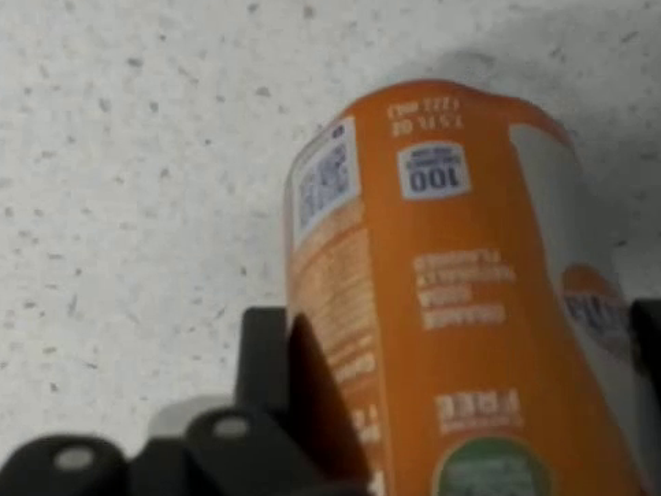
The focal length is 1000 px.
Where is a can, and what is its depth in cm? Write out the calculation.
Pixel: (453, 317)
Edges: (308, 390), (627, 301)
Size in the image = √((627 - 308)² + (390 - 301)²) = 331 px
Actual size ≈ 5.1 cm
Depth = focal length × actual size / size in the image = 1000 × 5.1 / 331 = 15.4 cm
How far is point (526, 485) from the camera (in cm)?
12.4
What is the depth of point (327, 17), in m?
0.204
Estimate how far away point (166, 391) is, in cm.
27.1
